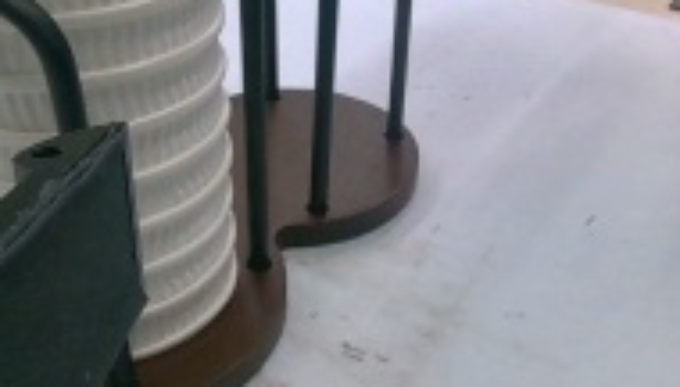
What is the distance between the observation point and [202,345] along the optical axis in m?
0.236

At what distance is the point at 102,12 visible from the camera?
0.556ft

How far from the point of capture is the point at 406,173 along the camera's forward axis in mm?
319

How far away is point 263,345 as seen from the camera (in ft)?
0.790

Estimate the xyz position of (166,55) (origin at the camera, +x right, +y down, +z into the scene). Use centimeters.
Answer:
(-4.1, -3.3, 18.6)

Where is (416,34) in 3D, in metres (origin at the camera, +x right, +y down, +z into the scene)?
(0.048, -0.098, 0.471)

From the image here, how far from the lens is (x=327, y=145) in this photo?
0.275 meters

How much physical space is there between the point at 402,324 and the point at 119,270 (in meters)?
0.174

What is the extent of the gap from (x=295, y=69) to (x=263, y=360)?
0.213 m

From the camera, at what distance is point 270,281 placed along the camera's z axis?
261 millimetres

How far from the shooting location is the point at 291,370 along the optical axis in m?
0.243

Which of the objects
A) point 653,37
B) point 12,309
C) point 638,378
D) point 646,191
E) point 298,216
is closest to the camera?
point 12,309

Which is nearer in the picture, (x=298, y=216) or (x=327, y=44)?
(x=327, y=44)

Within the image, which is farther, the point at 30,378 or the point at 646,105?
the point at 646,105

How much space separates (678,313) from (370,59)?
0.750 ft

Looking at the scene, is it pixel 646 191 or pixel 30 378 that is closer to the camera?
pixel 30 378

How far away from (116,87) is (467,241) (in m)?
0.162

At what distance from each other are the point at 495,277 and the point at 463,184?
2.41 inches

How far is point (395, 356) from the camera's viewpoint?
0.822ft

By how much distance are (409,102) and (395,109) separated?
6.6 cm

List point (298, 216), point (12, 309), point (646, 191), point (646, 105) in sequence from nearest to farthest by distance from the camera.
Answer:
1. point (12, 309)
2. point (298, 216)
3. point (646, 191)
4. point (646, 105)

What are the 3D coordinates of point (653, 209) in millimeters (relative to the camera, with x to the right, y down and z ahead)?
(133, 7, 324)

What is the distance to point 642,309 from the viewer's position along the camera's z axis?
0.273m
